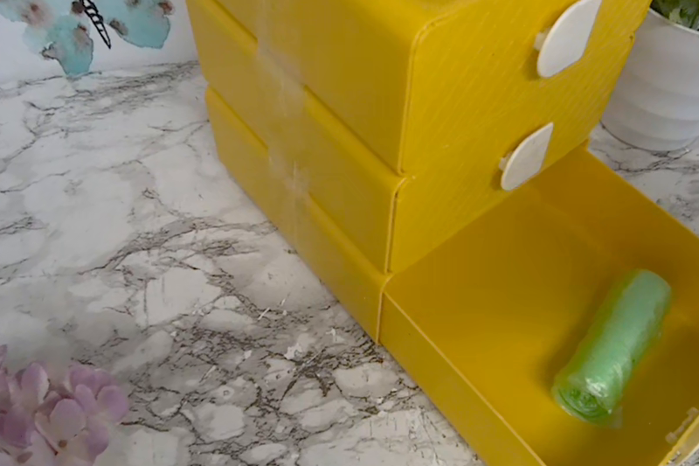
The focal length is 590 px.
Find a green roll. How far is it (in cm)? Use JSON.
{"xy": [592, 383], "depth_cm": 33.9}
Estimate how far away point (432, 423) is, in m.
0.36
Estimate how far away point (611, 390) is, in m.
0.34
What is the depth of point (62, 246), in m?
0.43
